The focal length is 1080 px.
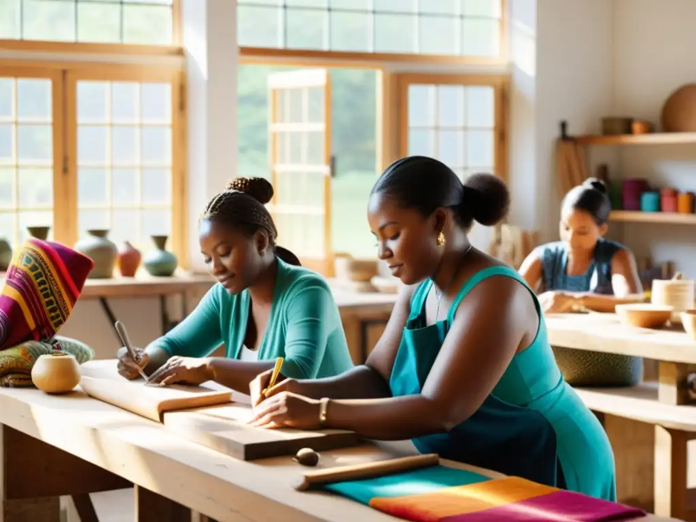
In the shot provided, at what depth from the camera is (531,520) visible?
61.3 inches

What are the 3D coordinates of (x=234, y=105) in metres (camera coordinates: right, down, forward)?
(-0.64, -0.87, 6.07)

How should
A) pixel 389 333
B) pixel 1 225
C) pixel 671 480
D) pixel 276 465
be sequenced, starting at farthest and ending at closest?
1. pixel 1 225
2. pixel 671 480
3. pixel 389 333
4. pixel 276 465

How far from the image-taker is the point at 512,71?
23.1 feet

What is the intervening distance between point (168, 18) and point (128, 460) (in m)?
4.47

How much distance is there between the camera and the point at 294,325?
2650 mm

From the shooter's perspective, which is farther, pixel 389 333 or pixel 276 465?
pixel 389 333

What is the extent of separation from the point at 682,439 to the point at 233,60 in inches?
142

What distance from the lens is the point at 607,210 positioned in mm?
4461

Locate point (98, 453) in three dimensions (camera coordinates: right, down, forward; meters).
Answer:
(-0.52, 0.40, 2.24)

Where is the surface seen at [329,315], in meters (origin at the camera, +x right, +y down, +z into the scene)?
(-0.05, 0.14, 2.71)

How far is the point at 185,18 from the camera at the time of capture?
6141mm

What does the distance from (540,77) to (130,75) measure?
102 inches

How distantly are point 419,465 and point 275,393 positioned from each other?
42cm

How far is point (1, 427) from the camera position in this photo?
9.04ft

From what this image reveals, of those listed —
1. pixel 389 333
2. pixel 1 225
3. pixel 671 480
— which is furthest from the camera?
pixel 1 225

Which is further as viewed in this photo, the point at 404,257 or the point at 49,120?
the point at 49,120

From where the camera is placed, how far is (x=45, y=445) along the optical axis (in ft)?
9.23

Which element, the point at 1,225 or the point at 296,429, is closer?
the point at 296,429

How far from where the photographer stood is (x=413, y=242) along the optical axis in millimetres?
2078

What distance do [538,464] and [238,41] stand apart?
4674 mm

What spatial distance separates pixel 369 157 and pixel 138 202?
10.2 m

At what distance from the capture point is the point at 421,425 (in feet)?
6.54
